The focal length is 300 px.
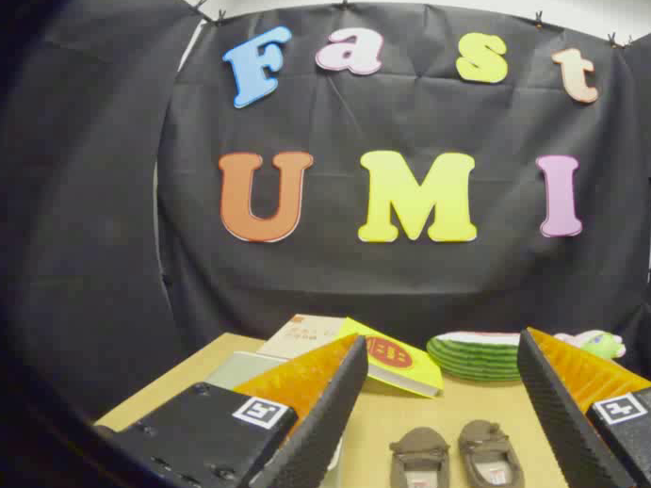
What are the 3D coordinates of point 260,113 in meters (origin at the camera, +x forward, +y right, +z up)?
(0.956, -0.263, 0.492)

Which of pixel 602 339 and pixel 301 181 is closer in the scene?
pixel 602 339

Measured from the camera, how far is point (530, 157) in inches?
29.31

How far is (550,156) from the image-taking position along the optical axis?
28.20 inches

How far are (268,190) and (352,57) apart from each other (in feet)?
1.95

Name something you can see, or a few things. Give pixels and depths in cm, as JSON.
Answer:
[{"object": "beige book", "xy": [302, 334], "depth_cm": 73.5}, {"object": "yellow book", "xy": [397, 363], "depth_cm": 62.3}, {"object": "wooden table", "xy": [382, 419], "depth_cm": 52.8}, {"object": "small green toy", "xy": [599, 344], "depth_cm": 44.7}]

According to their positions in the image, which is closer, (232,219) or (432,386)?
(432,386)

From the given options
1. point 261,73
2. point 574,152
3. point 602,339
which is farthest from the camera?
point 261,73

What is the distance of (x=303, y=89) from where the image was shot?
0.92 meters

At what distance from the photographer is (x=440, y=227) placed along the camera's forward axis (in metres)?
0.83

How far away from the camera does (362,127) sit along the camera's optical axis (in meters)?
0.88

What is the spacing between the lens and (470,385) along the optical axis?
609 mm

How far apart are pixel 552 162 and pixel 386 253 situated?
627 mm

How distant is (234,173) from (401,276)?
0.67m

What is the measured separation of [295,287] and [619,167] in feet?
3.88

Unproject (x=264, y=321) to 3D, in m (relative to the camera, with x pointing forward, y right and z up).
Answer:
(0.977, -0.222, -0.293)

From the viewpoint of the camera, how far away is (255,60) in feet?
3.07

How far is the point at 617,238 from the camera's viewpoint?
652mm
